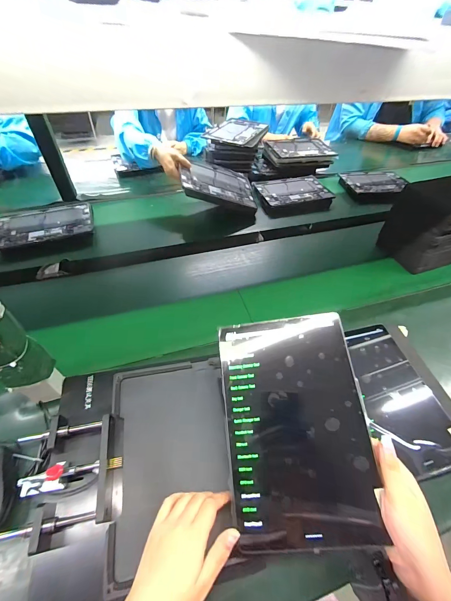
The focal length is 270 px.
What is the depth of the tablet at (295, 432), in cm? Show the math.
Endpoints: (281, 318), (314, 549)
Real size: about 28.7 cm
Apparent size = sqrt((314 - 281)^2 + (549 - 318)^2) = 233 px
Distance = focal length * real size / apparent size = 270 * 28.7 / 233 = 33.3 cm
